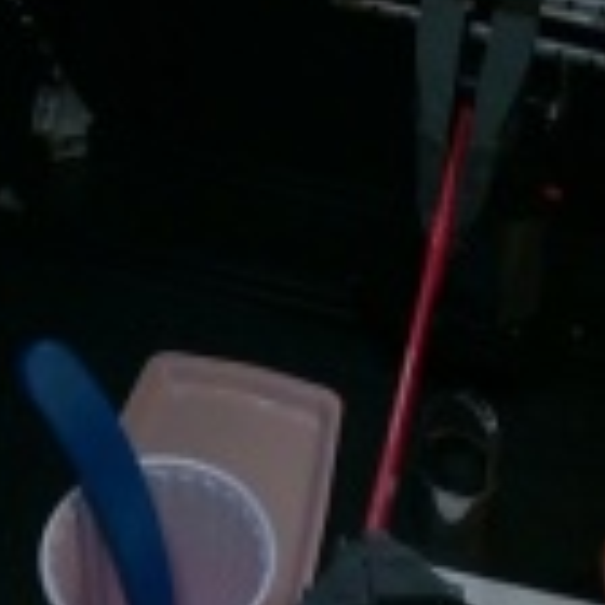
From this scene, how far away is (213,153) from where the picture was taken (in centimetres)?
84.4

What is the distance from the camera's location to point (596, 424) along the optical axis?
638mm

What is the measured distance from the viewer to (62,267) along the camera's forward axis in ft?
2.400

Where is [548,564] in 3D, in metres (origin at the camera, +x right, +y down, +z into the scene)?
(0.160, 0.128, 0.524)

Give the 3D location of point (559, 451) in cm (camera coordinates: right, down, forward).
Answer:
(19.2, 8.3, 61.0)

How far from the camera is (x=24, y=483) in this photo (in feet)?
1.748

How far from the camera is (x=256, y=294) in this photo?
2.323ft

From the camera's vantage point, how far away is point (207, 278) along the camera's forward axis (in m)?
0.716

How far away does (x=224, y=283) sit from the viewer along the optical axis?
71.4 centimetres

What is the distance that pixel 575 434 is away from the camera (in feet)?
2.054

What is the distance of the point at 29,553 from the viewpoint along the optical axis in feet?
1.609

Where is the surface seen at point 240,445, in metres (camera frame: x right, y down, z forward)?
(-0.042, 0.073, 0.564)

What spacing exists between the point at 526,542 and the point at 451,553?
0.056m
